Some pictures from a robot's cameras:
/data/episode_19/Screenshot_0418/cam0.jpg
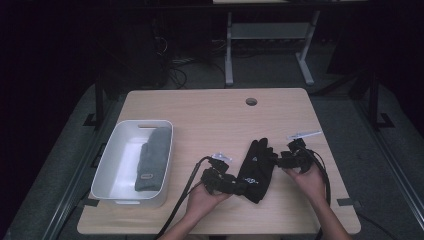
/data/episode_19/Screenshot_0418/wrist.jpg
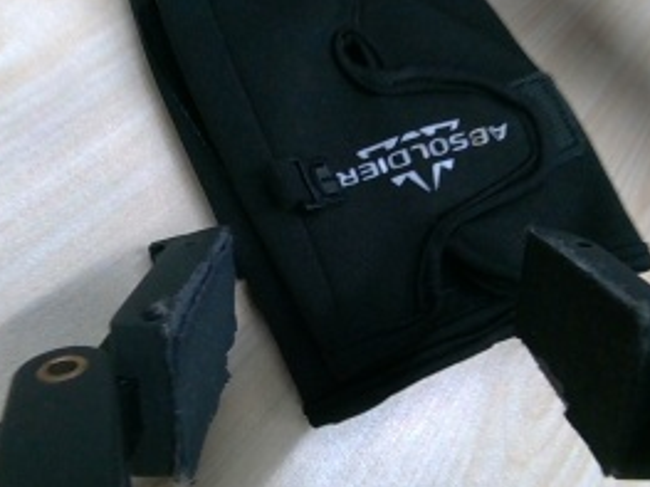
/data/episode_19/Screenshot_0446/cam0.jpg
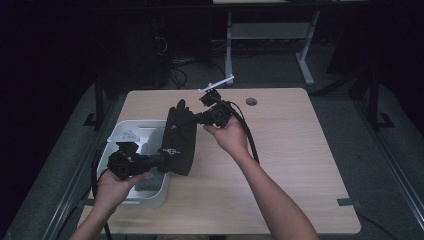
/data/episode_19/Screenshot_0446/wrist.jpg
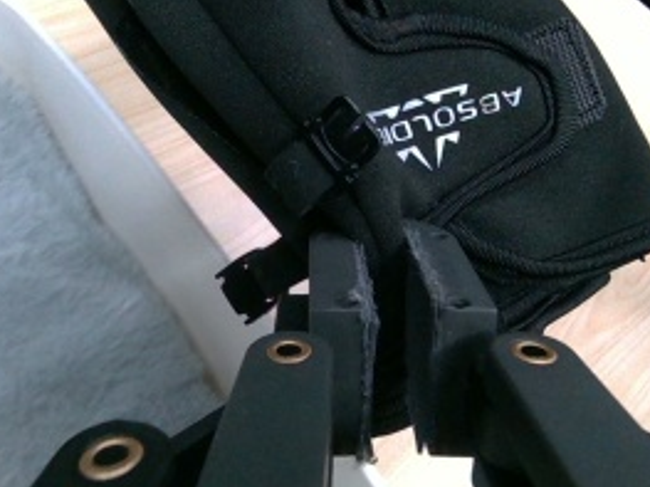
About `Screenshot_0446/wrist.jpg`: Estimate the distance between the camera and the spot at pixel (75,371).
6.4 in.
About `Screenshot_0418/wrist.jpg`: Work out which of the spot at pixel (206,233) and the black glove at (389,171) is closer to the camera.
The spot at pixel (206,233).
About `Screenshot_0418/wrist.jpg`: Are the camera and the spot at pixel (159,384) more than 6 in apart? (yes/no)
No.
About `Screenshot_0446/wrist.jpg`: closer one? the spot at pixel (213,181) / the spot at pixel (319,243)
The spot at pixel (319,243).
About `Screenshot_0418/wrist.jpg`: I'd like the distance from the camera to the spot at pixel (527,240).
3.8 in.
